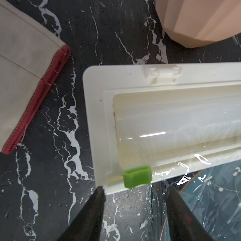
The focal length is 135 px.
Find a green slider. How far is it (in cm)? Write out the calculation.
Pixel: (137, 176)
Edges: (123, 181), (151, 173)
Apparent size = √((151 - 123)² + (181 - 173)²) = 29 px
Real size ≈ 2.2 cm
Distance from the camera = focal length · real size / apparent size = 135 · 2.2 / 29 = 10.2 cm
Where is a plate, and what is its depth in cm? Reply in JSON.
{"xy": [229, 187], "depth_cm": 23.0}
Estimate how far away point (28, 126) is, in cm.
15.3
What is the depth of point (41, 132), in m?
0.156
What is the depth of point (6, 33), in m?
0.134
